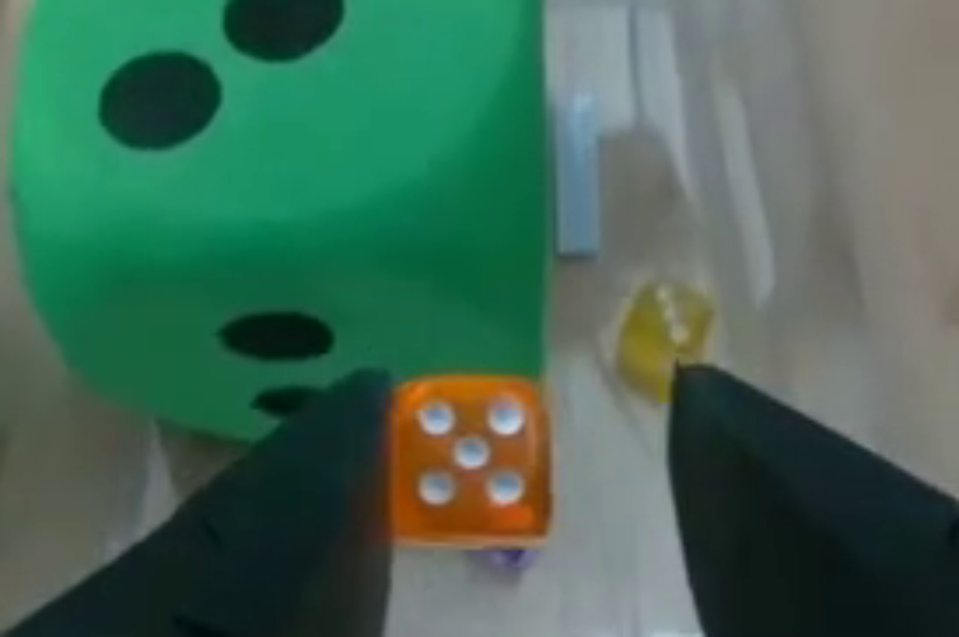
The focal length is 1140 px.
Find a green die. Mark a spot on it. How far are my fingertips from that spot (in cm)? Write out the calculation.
Where the fingertips would meet: pixel (542, 407), depth ≈ 11.0 cm
Green die: pixel (281, 194), depth ≈ 14.6 cm
Ahead = object depth - fingertip depth = 14.6 - 11.0 = 3.6 cm
Right of the fingertips ≈ -3.0 cm
Down from the fingertips ≈ -2.1 cm
Distance = √(ahead² + right² + down²) = √(3.6² + (-3.0)² + (-2.1)²) = 5.1 cm
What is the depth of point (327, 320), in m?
0.15
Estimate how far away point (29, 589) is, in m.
0.20
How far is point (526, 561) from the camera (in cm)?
20.3
